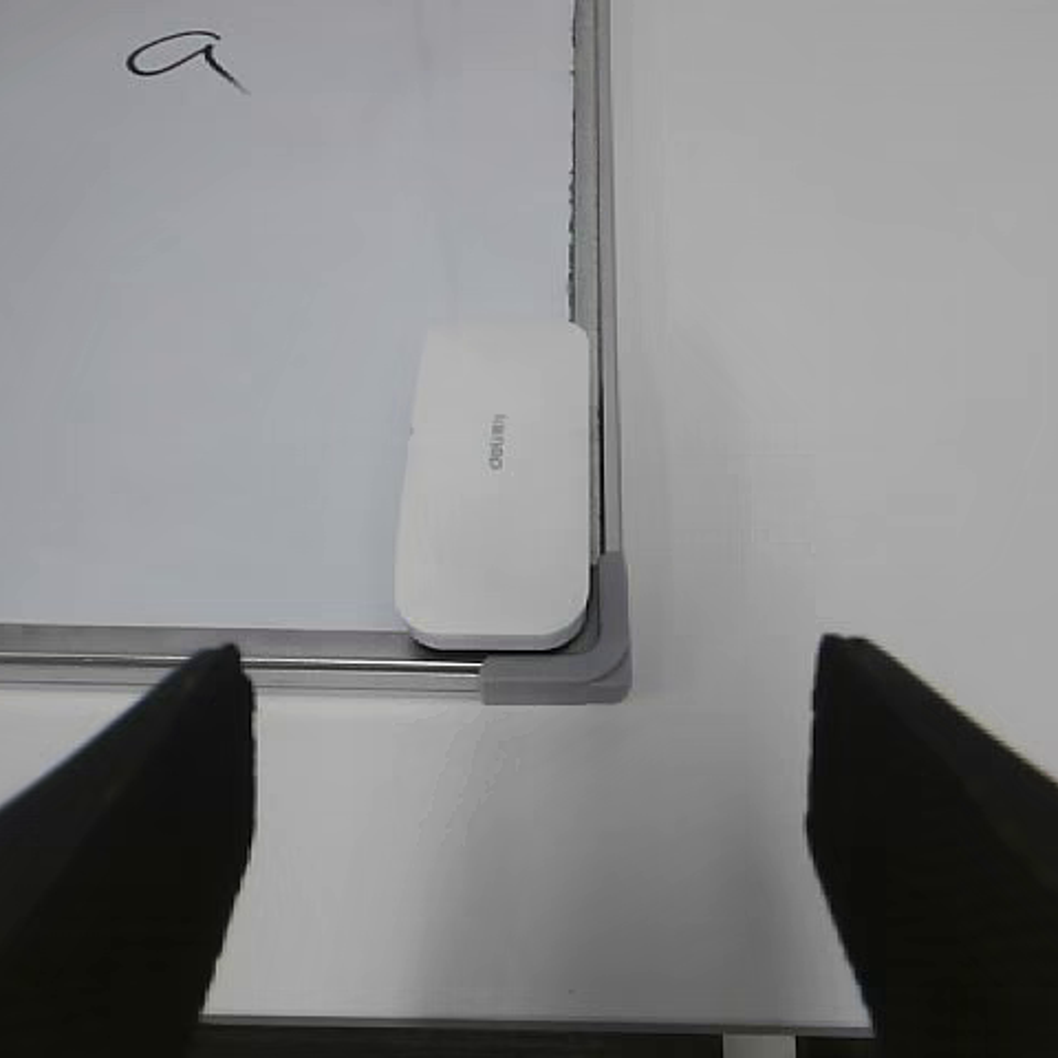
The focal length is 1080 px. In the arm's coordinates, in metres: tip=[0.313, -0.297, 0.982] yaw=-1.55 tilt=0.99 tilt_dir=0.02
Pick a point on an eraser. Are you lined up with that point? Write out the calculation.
Eraser: pixel (494, 488)
Going straight down, the gripper lands at: (506, 993)
Offset right in the picture ≈ -0.004 m
Offset up in the picture ≈ 0.158 m
Picture right, in the arm's axes = (cos(yaw), sin(yaw)) = (cos(-1.55), sin(-1.55)) = (0.021, -1.000)
Picture up, in the arm's axes = (-sin(yaw), cos(yaw)) = (1.000, 0.021)
Move = offset right × picture right + offset up × picture up = -0.004 × (0.021, -1.000) + 0.158 × (1.000, 0.021) = (0.158, 0.007) m
Goal = tip + move = (0.313, -0.297) + (0.158, 0.007) = (0.471, -0.290) m
Length of the move = √(0.158² + 0.007²) = 0.158 m
Lined up (within 0.02 m)? 0.158 ≥ 0.02, so no
